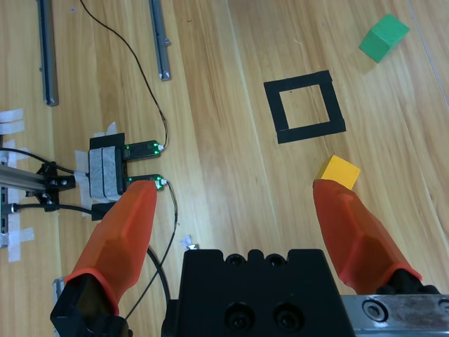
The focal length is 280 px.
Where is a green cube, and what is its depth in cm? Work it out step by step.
Location: (383, 38)
Endpoints: (372, 28), (394, 47)
Size in pixels = √((394 − 372)² + (47 − 28)²) = 29 px
Actual size ≈ 4.2 cm
Distance = focal length × actual size ÷ size in pixels = 280 × 4.2 ÷ 29 = 40.6 cm
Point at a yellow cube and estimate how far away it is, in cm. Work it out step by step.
Location: (340, 172)
Endpoints: (324, 165), (356, 180)
Size in pixels = √((356 − 324)² + (180 − 165)²) = 35 px
Actual size ≈ 4.4 cm
Distance = focal length × actual size ÷ size in pixels = 280 × 4.4 ÷ 35 = 35.2 cm
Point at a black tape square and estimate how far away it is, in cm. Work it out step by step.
Location: (303, 82)
Endpoints: (271, 113), (337, 100)
Size in pixels = √((337 − 271)² + (113 − 100)²) = 67 px
Actual size ≈ 10.1 cm
Distance = focal length × actual size ÷ size in pixels = 280 × 10.1 ÷ 67 = 42.2 cm
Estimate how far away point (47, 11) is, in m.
0.471
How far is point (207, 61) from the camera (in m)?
0.440
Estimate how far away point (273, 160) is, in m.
0.403
